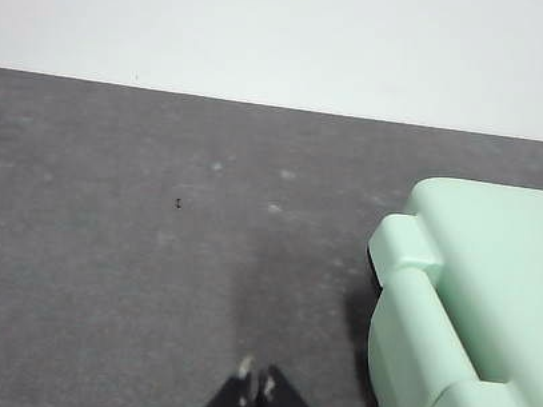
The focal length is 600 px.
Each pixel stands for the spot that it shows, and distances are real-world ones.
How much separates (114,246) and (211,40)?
0.360m

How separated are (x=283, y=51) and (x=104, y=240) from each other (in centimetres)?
37.8

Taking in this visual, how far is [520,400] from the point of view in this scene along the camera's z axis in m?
0.203

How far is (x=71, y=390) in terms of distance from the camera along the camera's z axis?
278 mm

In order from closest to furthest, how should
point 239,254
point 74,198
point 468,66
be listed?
point 239,254, point 74,198, point 468,66

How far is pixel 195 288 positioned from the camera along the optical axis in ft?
1.203

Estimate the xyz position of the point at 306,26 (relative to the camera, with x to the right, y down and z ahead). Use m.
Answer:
(0.038, -0.195, 0.684)

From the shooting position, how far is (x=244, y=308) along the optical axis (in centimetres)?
35.7

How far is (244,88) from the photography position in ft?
2.338

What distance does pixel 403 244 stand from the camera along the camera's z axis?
29.6 centimetres

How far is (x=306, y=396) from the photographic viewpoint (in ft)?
0.987

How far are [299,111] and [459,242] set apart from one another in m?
0.448

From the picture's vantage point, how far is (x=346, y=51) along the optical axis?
0.701 m

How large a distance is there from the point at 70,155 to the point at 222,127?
0.174m

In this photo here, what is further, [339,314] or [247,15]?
[247,15]

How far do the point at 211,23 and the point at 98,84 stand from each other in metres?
0.144

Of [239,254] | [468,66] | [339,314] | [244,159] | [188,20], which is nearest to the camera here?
[339,314]

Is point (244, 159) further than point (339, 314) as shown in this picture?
Yes

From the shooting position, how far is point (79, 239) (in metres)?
0.394

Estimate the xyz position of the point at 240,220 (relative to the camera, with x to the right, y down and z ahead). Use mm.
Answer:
(-23, 13, 454)

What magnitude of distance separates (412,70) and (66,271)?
1.626 feet

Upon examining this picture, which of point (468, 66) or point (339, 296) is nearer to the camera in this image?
point (339, 296)

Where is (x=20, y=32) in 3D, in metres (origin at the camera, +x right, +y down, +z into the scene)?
(-0.272, -0.185, 0.667)
